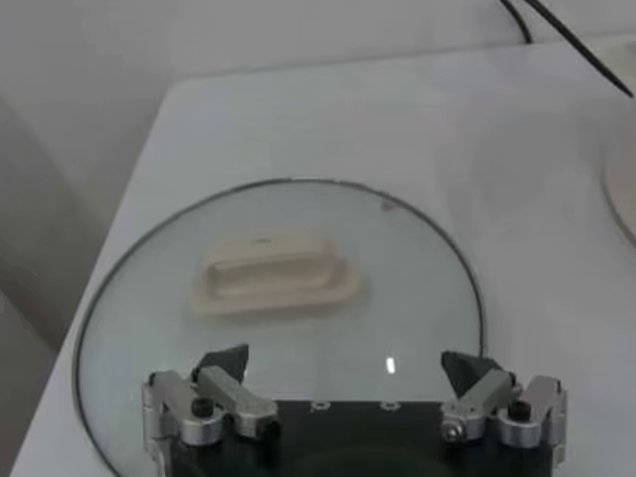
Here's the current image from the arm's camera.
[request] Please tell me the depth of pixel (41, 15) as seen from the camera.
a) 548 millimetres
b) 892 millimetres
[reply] a
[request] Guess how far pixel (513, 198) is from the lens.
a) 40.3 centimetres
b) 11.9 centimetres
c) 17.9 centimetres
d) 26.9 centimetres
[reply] a
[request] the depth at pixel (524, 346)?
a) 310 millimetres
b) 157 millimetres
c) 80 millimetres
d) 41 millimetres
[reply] a
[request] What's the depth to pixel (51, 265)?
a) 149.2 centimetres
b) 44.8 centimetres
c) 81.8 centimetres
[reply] c
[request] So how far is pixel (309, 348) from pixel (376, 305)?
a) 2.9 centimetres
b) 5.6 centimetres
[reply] b
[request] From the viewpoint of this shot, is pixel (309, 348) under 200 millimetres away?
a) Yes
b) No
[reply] b
